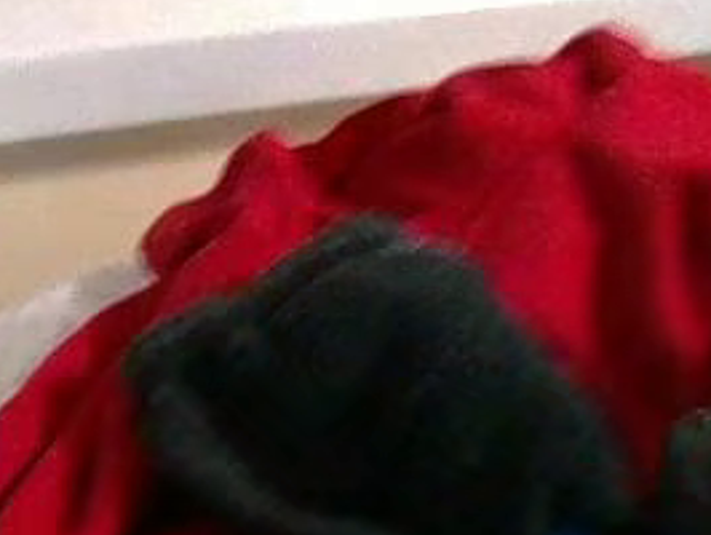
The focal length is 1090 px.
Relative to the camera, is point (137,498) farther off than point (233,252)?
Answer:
no
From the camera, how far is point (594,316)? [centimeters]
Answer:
about 23.3 centimeters
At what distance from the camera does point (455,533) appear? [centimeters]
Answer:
about 17.0 centimeters
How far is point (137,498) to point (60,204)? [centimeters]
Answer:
about 26.6 centimeters
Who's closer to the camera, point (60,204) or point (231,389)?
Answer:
point (231,389)
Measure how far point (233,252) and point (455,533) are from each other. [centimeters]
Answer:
about 9.8 centimeters
